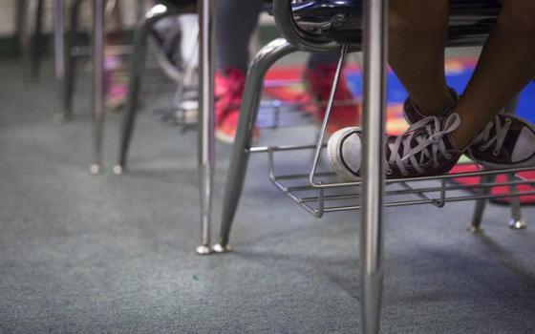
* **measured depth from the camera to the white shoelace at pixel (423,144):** 1.59 m
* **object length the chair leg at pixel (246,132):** 0.37 m
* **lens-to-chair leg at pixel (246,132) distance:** 1.90 m
